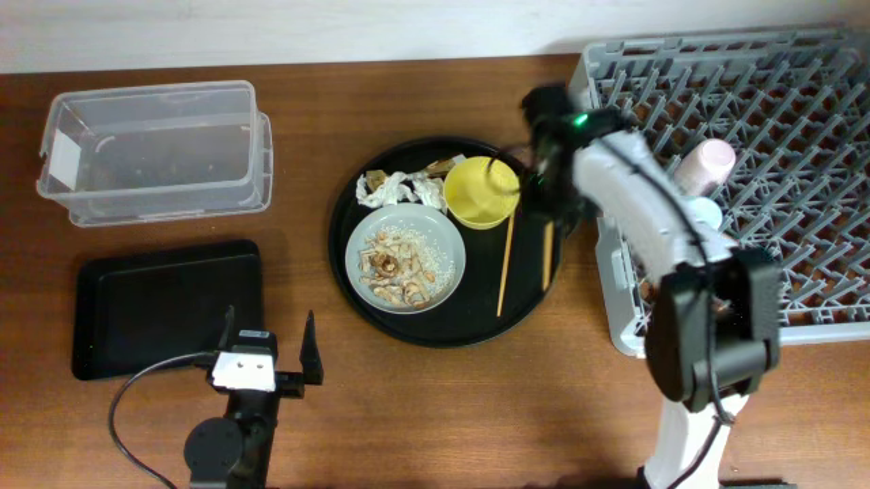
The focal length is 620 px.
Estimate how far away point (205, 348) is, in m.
0.712
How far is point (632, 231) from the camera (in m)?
0.572
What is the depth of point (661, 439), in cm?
64.0
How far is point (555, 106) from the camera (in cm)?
70.6
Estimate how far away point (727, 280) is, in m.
0.522
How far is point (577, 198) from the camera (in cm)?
75.1
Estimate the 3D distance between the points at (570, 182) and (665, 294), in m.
0.239
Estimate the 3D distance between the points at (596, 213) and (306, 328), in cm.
39.1
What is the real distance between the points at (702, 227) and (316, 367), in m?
0.446
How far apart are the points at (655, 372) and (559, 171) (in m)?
0.241
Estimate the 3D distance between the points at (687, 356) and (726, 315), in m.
0.069
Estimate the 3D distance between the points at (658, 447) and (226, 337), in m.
0.513
